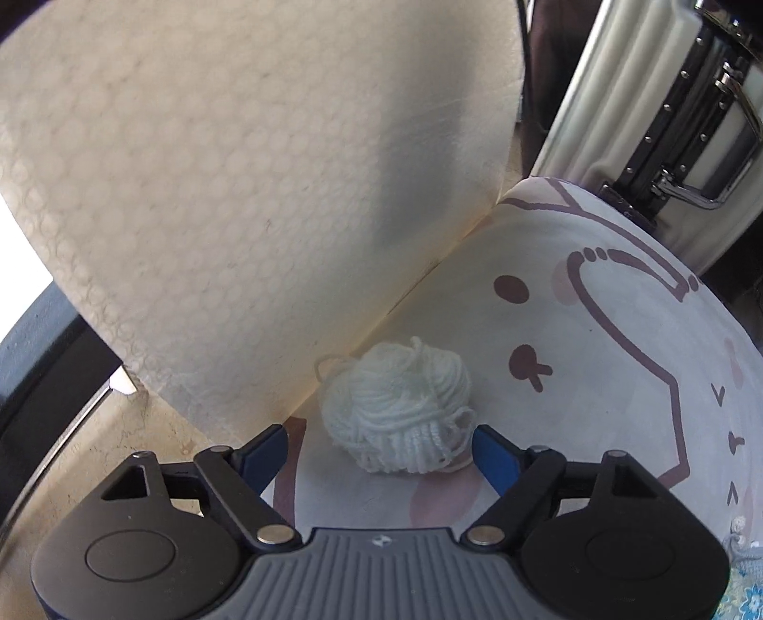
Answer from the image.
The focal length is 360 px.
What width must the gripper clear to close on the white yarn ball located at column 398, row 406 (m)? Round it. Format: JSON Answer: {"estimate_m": 0.07}
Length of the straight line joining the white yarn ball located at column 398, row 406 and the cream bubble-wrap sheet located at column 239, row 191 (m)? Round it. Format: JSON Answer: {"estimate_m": 0.09}
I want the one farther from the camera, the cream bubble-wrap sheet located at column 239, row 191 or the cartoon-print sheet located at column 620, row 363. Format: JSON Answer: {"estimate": "cartoon-print sheet"}
